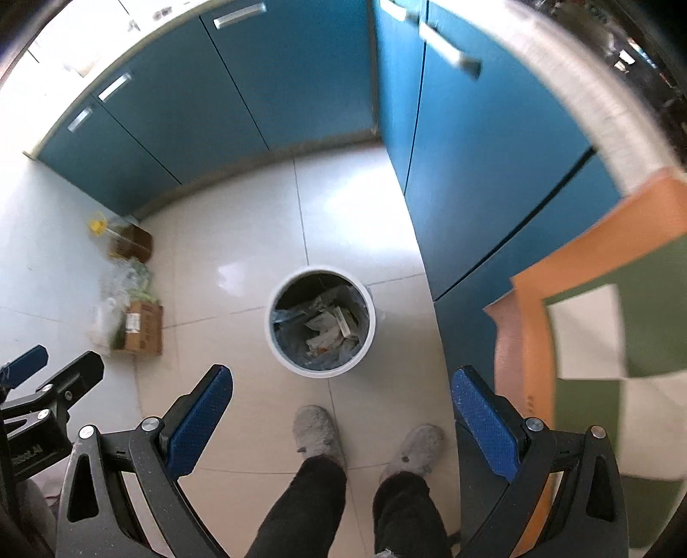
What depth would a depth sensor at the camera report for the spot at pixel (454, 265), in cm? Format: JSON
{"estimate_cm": 49.2}
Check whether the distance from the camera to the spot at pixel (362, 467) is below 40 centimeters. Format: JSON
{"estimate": false}
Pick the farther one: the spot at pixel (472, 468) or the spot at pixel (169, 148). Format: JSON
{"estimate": "spot at pixel (169, 148)"}
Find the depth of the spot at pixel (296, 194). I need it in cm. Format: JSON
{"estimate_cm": 94.5}
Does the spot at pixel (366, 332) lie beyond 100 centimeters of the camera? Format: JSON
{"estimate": false}
